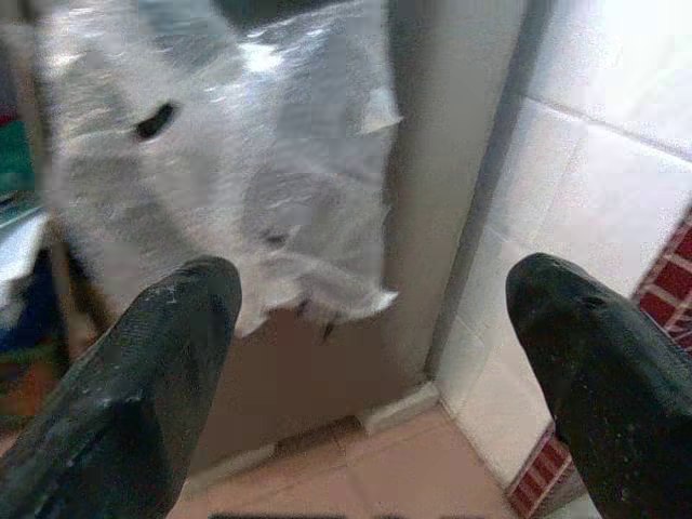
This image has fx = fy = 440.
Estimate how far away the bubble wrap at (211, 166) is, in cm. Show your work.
Real size ≈ 34.0 cm
Edges: (51, 166), (383, 166)
Apparent size = 383 - 51 = 332 px
Distance from the camera = focal length · real size / apparent size = 440 · 34.0 / 332 = 45.1 cm
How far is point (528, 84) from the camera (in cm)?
71.6
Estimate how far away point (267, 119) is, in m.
0.406
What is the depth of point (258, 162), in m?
0.417
